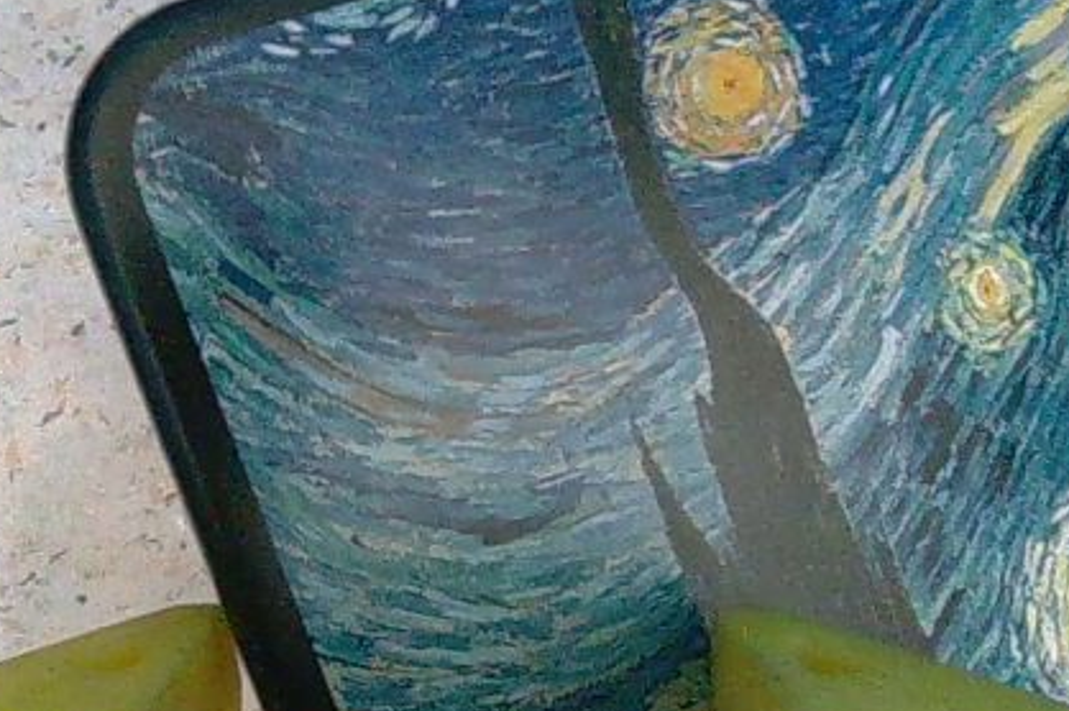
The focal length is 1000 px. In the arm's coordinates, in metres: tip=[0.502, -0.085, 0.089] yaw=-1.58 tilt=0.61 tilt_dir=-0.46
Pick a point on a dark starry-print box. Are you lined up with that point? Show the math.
Dark starry-print box: at (768, 223)
Going straight down, the gripper lands at: (466, 663)
Gap right in the picture ~ 0.029 m
Gap up in the picture ~ 0.041 m
Picture right, in the arm's axes = (cos(yaw), sin(yaw)) = (cos(-1.58), sin(-1.58)) = (-0.009, -1.000)
Picture up, in the arm's axes = (-sin(yaw), cos(yaw)) = (1.000, -0.009)
Move = gap right * picture right + gap up * picture up = 0.029 * (-0.009, -1.000) + 0.041 * (1.000, -0.009) = (0.041, -0.029) m
Target = tip + move = (0.502, -0.085) + (0.041, -0.029) = (0.543, -0.114) m
Length of the move = sqrt(0.041**2 + (-0.029)**2) = 0.050 m
Lined up (within 0.02 m)? 0.050 >= 0.02, so no
